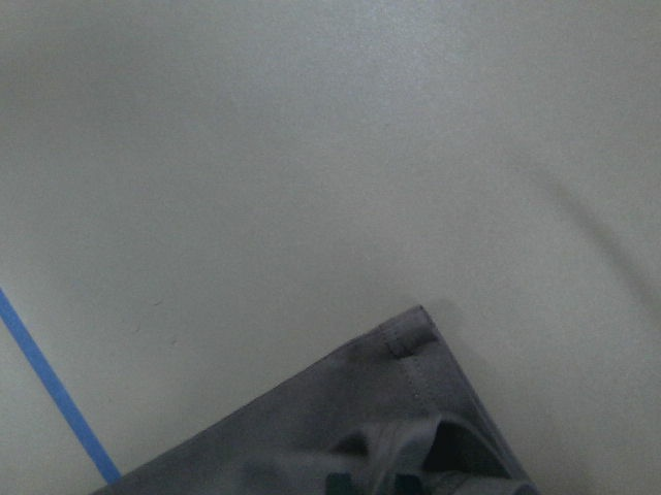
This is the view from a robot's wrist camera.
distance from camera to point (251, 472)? Estimated at 230 mm.
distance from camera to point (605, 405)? Estimated at 201 mm.
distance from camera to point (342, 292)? Estimated at 227 mm.
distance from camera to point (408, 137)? Estimated at 220 mm.
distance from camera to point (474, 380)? Estimated at 213 mm.
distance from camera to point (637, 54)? Estimated at 198 mm.
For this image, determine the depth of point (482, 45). It's about 212 mm away.
